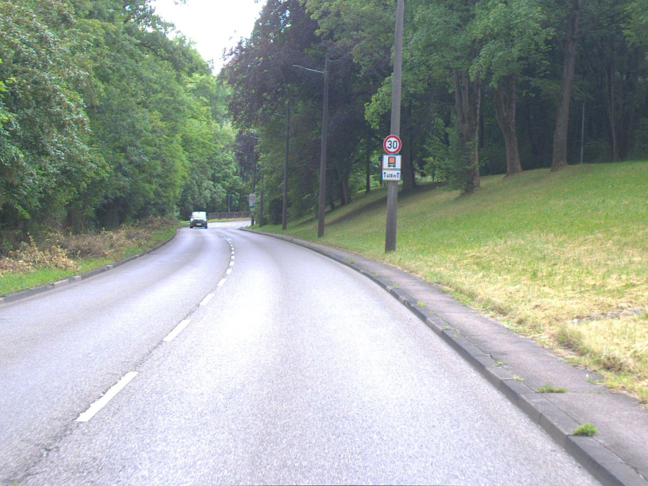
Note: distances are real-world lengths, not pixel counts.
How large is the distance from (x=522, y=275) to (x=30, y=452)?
58.8 ft

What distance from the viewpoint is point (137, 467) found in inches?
333

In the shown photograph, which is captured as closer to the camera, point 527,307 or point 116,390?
point 116,390

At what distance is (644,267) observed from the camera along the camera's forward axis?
23.4 m

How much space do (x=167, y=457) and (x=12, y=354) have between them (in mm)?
6437

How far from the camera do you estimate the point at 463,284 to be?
87.5 feet

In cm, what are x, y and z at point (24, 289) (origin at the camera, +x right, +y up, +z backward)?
(-529, -82, -2456)

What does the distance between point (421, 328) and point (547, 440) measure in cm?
897

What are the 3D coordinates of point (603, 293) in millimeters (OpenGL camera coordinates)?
(3981, -722, -19728)

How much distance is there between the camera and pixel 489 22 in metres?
56.0

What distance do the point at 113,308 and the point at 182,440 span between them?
41.8 feet

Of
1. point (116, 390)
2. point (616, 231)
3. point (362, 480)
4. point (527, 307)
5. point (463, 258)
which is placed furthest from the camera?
point (463, 258)

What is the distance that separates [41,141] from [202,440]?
25915 millimetres

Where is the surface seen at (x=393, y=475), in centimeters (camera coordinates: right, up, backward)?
(41, -136, -820)

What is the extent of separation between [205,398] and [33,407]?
1.48 m

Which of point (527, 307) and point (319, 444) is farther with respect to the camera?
point (527, 307)

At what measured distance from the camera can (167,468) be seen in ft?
27.8

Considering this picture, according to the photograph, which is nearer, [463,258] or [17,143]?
[17,143]

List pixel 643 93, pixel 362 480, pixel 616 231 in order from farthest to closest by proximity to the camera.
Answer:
pixel 643 93 → pixel 616 231 → pixel 362 480

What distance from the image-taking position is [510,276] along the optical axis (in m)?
25.6

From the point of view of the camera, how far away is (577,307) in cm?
1808

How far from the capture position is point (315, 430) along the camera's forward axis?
9.93 meters

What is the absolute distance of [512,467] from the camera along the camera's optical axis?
28.0 feet
